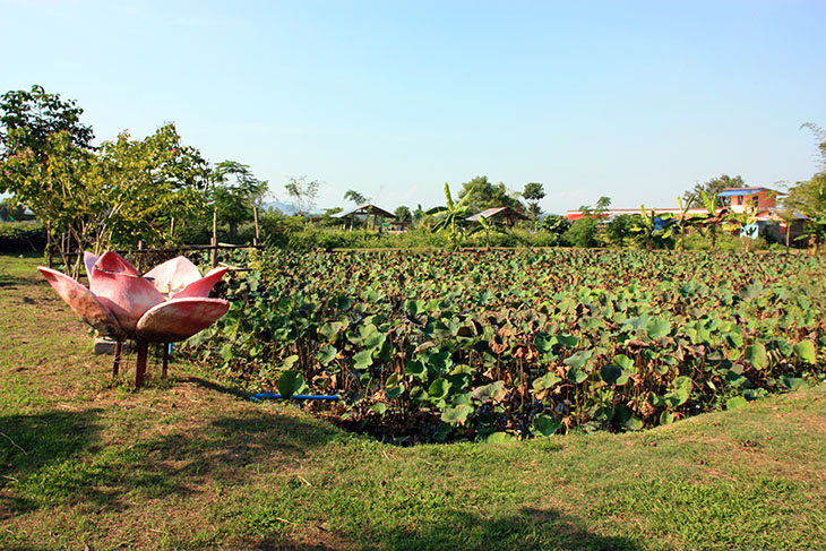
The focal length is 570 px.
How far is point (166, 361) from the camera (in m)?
3.881
